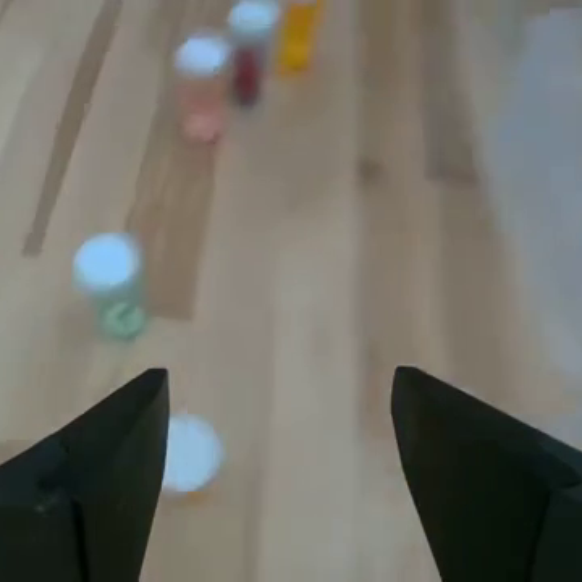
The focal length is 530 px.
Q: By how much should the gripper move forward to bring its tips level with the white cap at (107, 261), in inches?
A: 4.5
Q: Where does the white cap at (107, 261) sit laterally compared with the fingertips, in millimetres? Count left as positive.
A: 56
